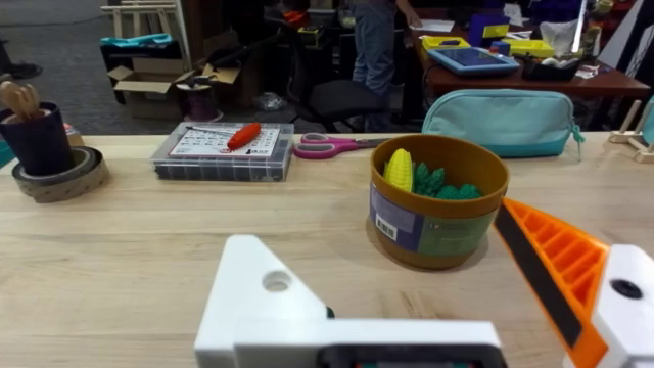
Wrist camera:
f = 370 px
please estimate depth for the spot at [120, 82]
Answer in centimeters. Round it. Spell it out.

three hundred twenty-one centimetres

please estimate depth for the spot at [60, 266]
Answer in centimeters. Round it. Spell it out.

forty-three centimetres

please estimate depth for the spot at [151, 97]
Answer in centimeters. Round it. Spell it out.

three hundred twenty-three centimetres

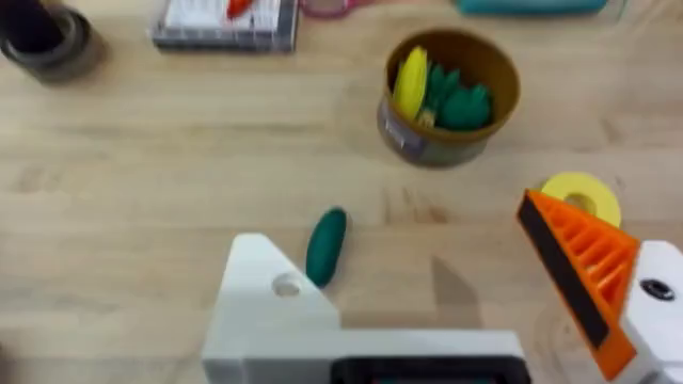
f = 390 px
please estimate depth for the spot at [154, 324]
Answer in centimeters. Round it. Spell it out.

forty-one centimetres

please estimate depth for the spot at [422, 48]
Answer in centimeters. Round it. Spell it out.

forty-four centimetres

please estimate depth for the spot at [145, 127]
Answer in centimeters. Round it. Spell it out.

fifty-one centimetres

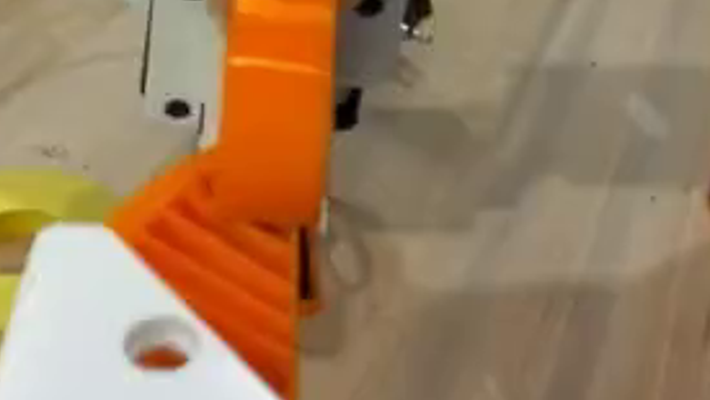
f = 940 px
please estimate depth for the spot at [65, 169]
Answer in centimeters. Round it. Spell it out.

forty-two centimetres

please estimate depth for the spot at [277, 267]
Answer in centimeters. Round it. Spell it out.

sixteen centimetres

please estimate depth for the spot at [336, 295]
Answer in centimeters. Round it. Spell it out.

thirty-eight centimetres

